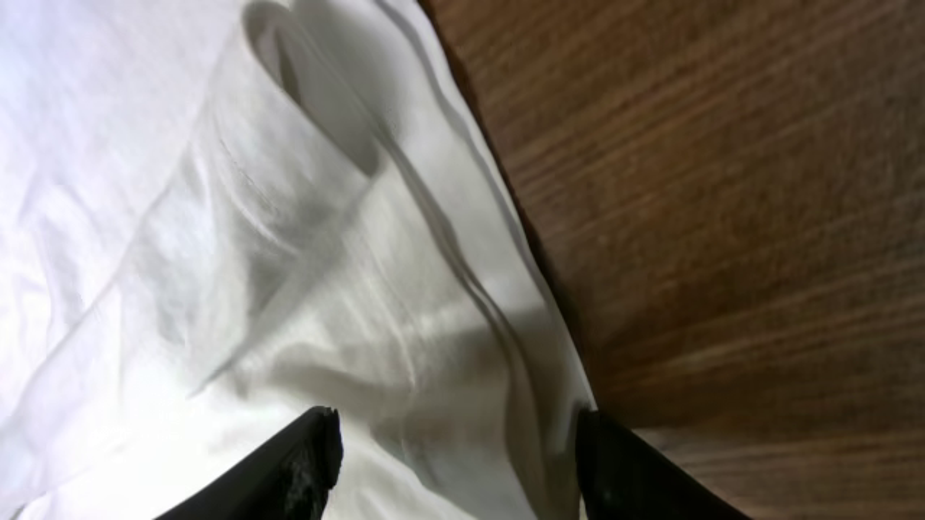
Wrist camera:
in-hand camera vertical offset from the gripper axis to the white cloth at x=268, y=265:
up 0.018 metres
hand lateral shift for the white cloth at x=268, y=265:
left 0.050 metres
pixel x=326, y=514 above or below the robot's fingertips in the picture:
below
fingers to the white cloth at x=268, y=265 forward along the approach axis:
0.039 metres
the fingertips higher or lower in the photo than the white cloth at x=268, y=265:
lower
